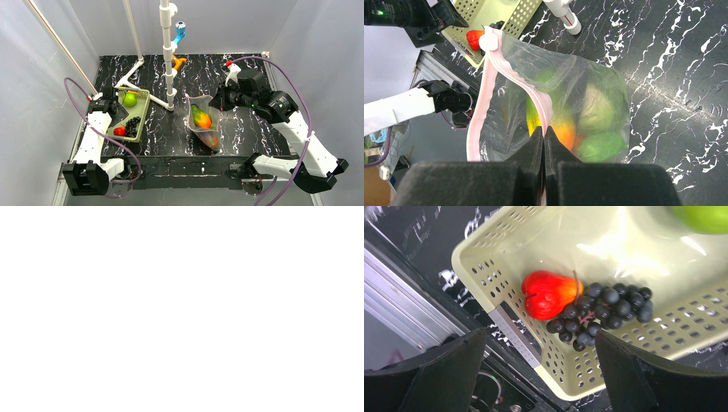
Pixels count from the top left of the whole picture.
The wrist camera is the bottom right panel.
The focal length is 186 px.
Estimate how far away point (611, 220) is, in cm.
21.5
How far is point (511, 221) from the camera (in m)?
0.182
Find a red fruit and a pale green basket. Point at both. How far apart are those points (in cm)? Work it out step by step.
Red fruit: pixel (548, 294), depth ≈ 20.6 cm
Pale green basket: pixel (638, 244), depth ≈ 22.3 cm
Difference across the image ≈ 12.6 cm
Depth difference = 22.3 - 20.6 = 1.7 cm
Total distance = √(difference across the image² + depth difference²) = √(12.6² + 1.7²) = 12.7 cm
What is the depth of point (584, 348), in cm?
24.8
